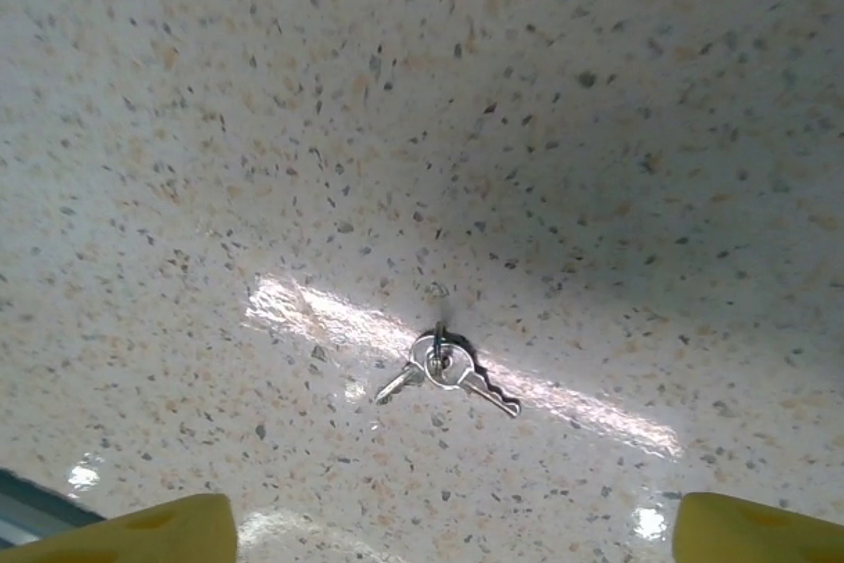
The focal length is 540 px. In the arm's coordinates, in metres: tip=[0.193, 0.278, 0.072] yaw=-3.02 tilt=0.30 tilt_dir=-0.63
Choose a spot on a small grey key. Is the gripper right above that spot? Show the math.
Small grey key: pixel (460, 372)
Going straight down, the gripper lands at: (499, 392)
Error right in the picture ≈ -0.010 m
Error up in the picture ≈ 0.006 m
Picture right, in the arm's axes = (cos(yaw), sin(yaw)) = (cos(-3.02), sin(-3.02)) = (-0.993, -0.121)
Picture up, in the arm's axes = (-sin(yaw), cos(yaw)) = (0.121, -0.993)
Move = error right × picture right + error up × picture up = -0.010 × (-0.993, -0.121) + 0.006 × (0.121, -0.993) = (0.011, -0.005) m
New position = tip + move = (0.193, 0.278) + (0.011, -0.005) = (0.204, 0.273) m
Length of the move = √(0.011² + (-0.005)²) = 0.012 m
Lined up (within 0.02 m)? 0.012 < 0.02, so yes
